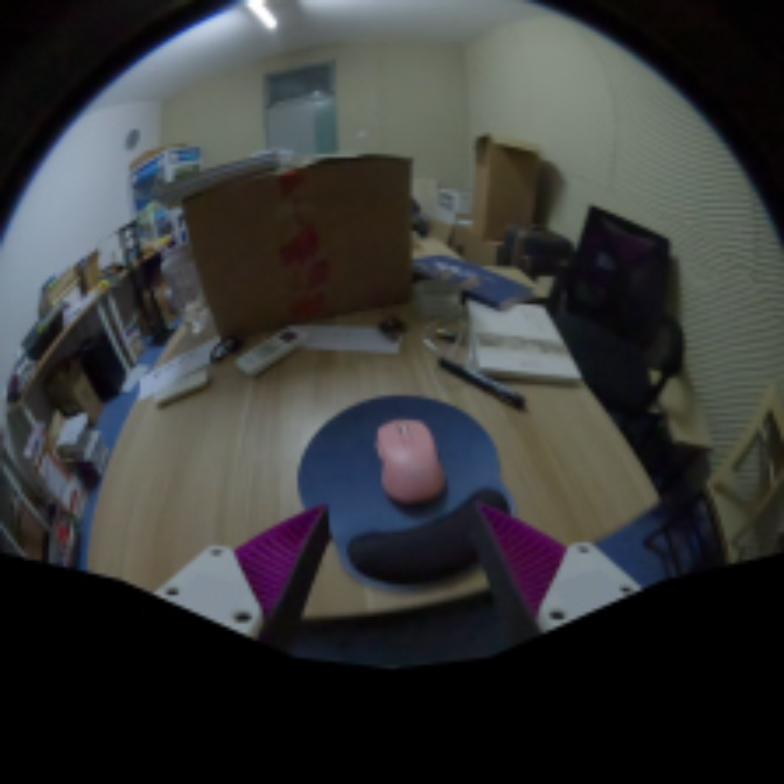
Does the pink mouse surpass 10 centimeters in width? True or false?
false

